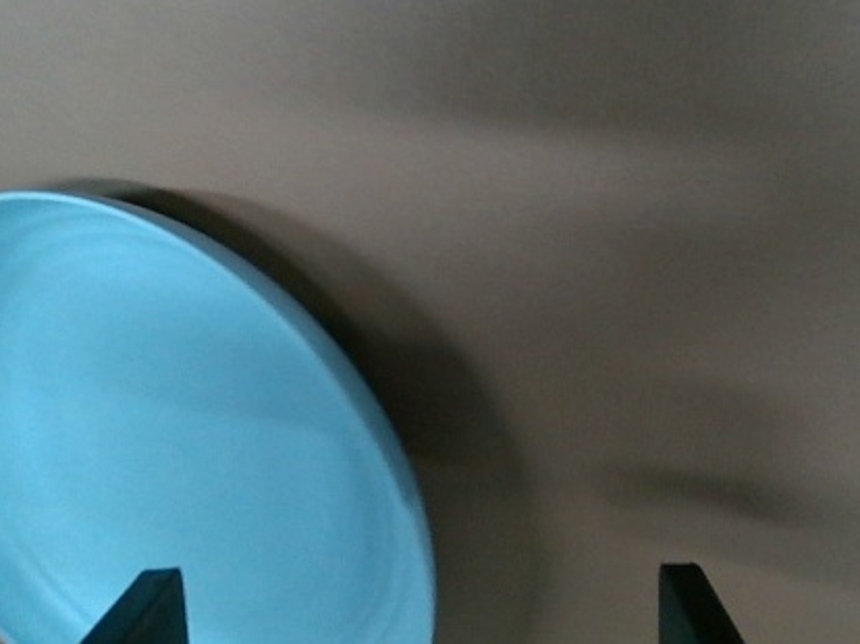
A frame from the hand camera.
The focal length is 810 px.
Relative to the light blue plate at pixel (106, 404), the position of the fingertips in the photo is lower.
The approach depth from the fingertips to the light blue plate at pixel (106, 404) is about 0.09 metres.
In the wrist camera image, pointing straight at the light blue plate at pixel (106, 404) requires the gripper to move up.
